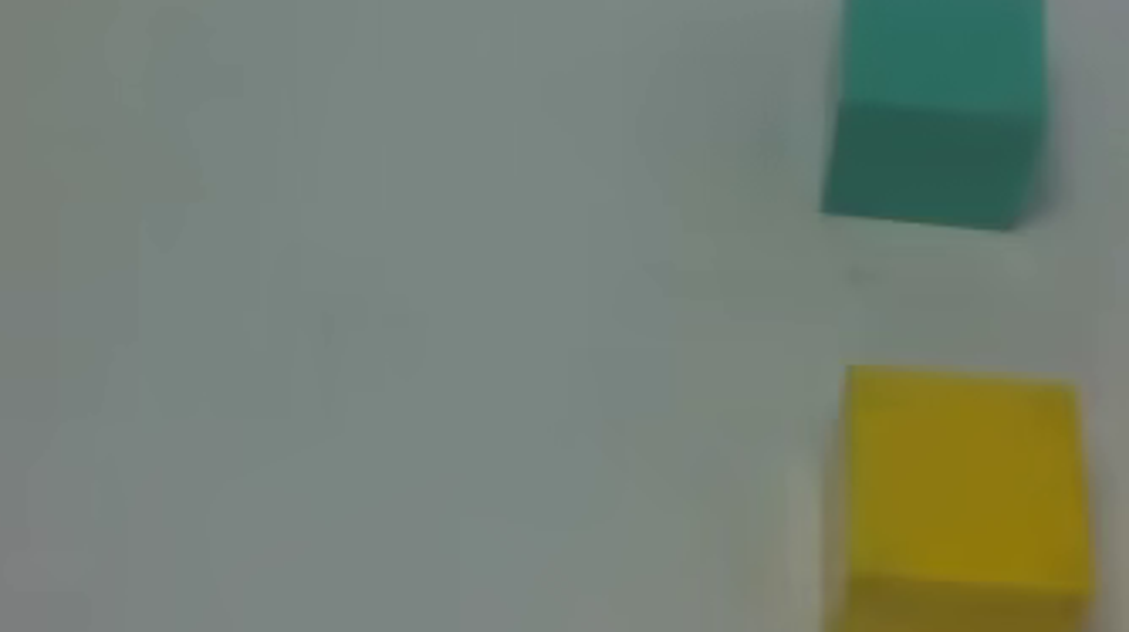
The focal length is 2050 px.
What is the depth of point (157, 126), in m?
0.448
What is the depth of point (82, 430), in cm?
40.1
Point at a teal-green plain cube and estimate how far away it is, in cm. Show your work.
Location: (944, 32)
Edges: (841, 80), (1046, 101)
Span in the image = sqrt((1046 - 841)**2 + (101 - 80)**2) = 206 px
Real span ~ 3.9 cm
Depth = focal length * real span / span in the image = 2050 * 3.9 / 206 = 38.8 cm
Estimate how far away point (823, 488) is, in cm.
38.8
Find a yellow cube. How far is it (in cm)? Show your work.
Location: (958, 495)
Edges: (831, 514), (1090, 535)
Span in the image = sqrt((1090 - 831)**2 + (535 - 514)**2) = 260 px
Real span ~ 4.2 cm
Depth = focal length * real span / span in the image = 2050 * 4.2 / 260 = 33.1 cm
